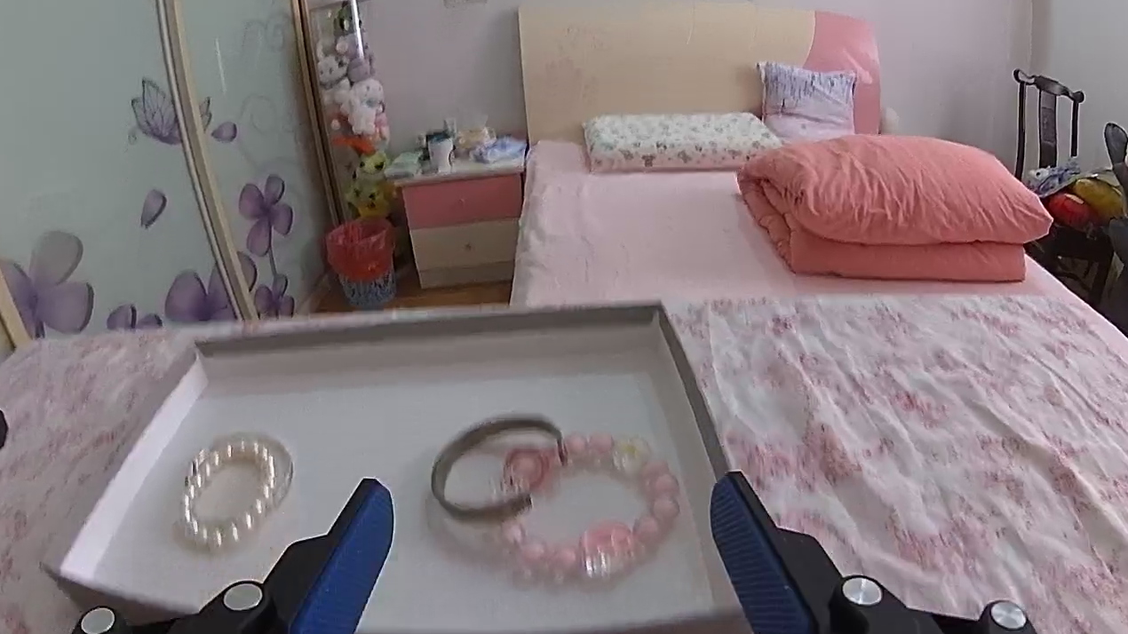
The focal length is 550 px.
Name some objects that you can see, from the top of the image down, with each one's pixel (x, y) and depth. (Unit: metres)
1. floral pillow: [800, 104]; 1.774 m
2. floral pillow: [710, 141]; 1.623 m
3. folded pink quilt: [878, 190]; 0.934 m
4. pink nightstand: [463, 221]; 1.917 m
5. red trash can: [360, 251]; 1.854 m
6. folded pink quilt: [804, 251]; 1.041 m
7. silver ring: [469, 439]; 0.269 m
8. silver bangle: [274, 463]; 0.266 m
9. pink bead bracelet: [607, 550]; 0.207 m

